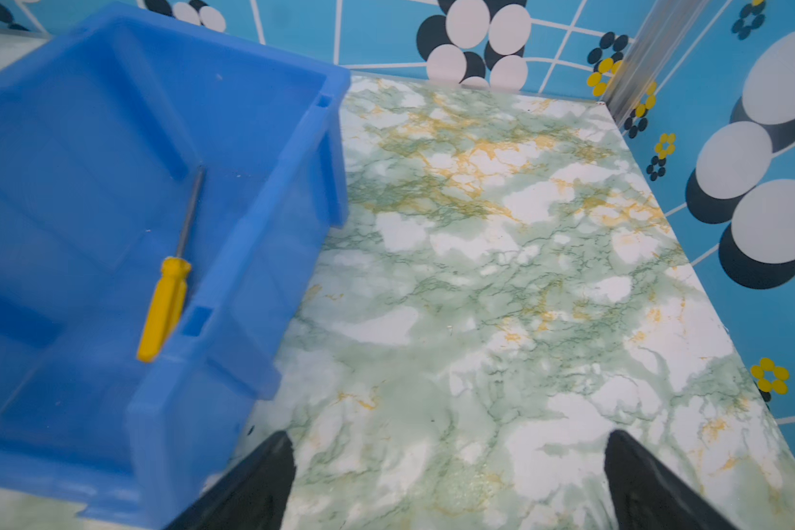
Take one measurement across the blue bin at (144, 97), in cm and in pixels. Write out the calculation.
True size ≈ 25.2 cm
Opposite edges: (55, 497), (191, 25)
Size in pixels = √((191 - 55)² + (497 - 25)²) = 491 px
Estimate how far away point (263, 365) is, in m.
0.18
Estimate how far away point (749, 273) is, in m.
0.37
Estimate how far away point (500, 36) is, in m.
0.44
